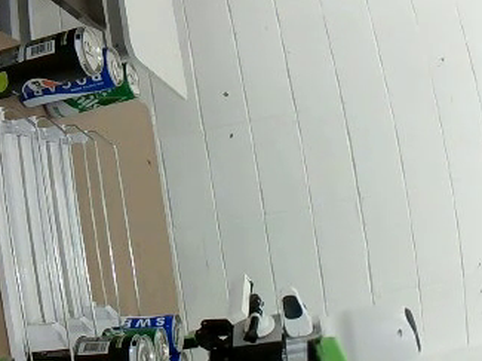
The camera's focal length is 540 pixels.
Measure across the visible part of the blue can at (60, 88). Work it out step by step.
Actual size ≈ 13.2 cm
Edges: (25, 104), (120, 63)
Apparent size = √((120 - 25)² + (104 - 63)²) = 103 px
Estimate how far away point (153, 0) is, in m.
1.484
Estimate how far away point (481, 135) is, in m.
1.909
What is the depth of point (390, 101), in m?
2.006
